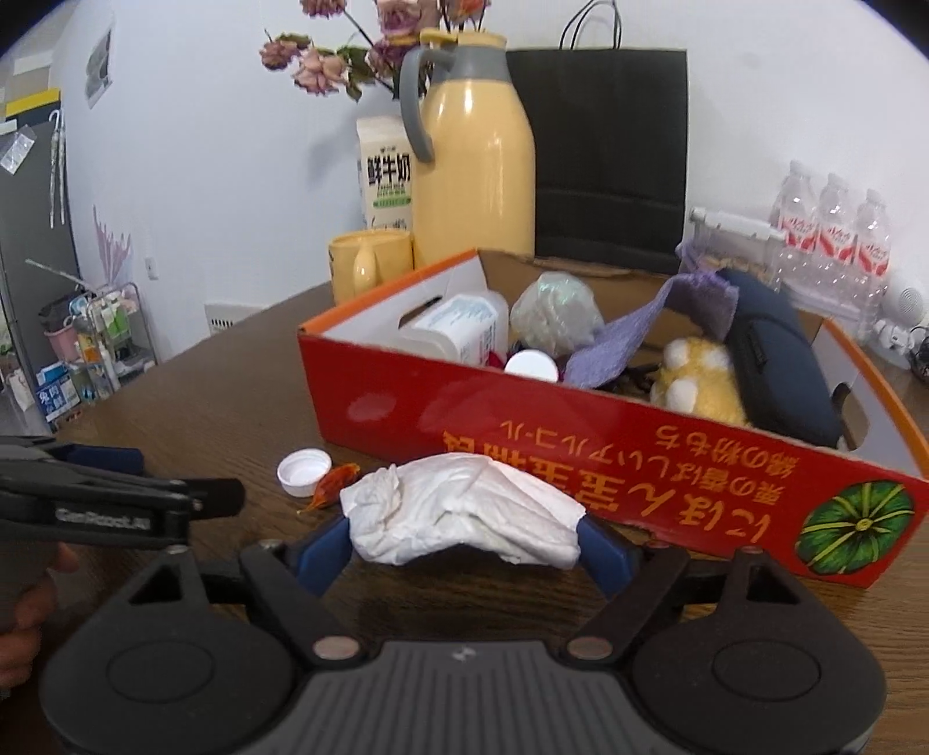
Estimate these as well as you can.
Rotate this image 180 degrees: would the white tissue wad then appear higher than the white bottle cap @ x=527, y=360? Yes
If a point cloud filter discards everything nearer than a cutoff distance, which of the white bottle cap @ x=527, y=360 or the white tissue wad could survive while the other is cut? The white bottle cap
